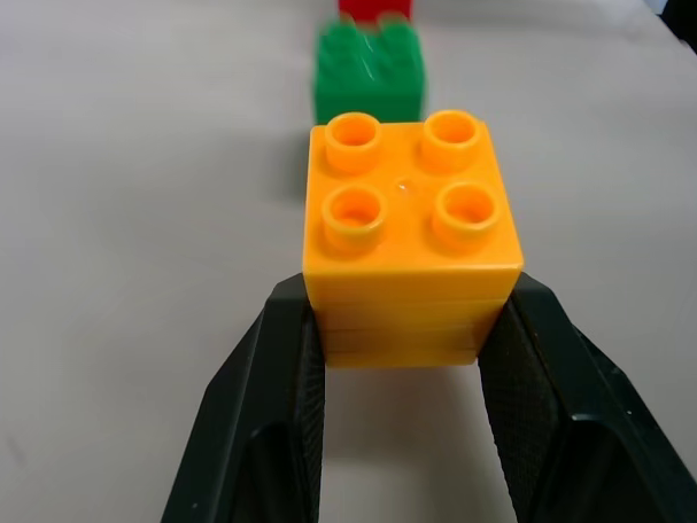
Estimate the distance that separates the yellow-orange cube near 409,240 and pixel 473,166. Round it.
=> 2 cm.
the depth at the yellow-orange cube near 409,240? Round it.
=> 7 cm.
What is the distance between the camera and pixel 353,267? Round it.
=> 7 cm.
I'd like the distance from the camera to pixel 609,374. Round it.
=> 6 cm.
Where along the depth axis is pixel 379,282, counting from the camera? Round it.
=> 7 cm.
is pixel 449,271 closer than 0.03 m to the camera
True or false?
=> False.
